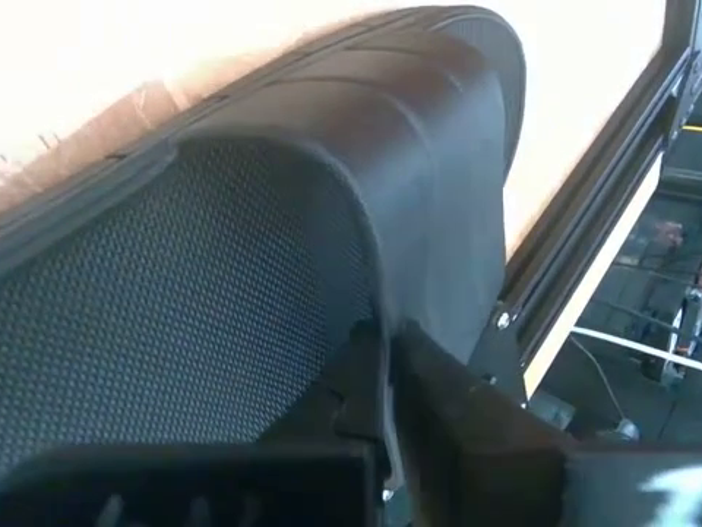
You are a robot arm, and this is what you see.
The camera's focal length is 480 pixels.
Question: What distance separates the spot at pixel 247,85 from the camera?
[a] 79 millimeters
[b] 50 millimeters
[c] 32 millimeters
[d] 125 millimeters
Answer: [d] 125 millimeters

Question: Which is farther away in this picture, the spot at pixel 297,120 or the spot at pixel 568,169?
[a] the spot at pixel 297,120
[b] the spot at pixel 568,169
Answer: [b] the spot at pixel 568,169

Question: Give the depth of the spot at pixel 82,372 relative to the camera.
[a] 182 millimeters
[b] 98 millimeters
[c] 338 millimeters
Answer: [b] 98 millimeters

Question: In three-dimensional space, how far apart are the spot at pixel 297,120 and the spot at pixel 568,169?
[a] 271 millimeters
[b] 537 millimeters
[c] 1061 millimeters
Answer: [a] 271 millimeters

Question: Determine whether the spot at pixel 483,142 is located at a distance greater than 220 millimeters from the camera.
[a] No
[b] Yes
Answer: [a] No

